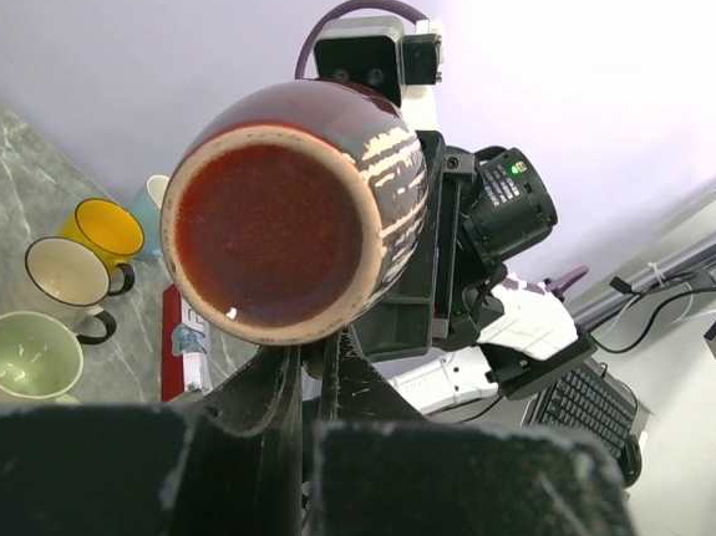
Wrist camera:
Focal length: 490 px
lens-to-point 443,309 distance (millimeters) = 239
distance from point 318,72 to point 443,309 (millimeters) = 135
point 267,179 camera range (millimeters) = 87
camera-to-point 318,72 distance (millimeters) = 246
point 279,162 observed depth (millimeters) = 86
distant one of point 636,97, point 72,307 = point 636,97
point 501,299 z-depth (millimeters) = 411
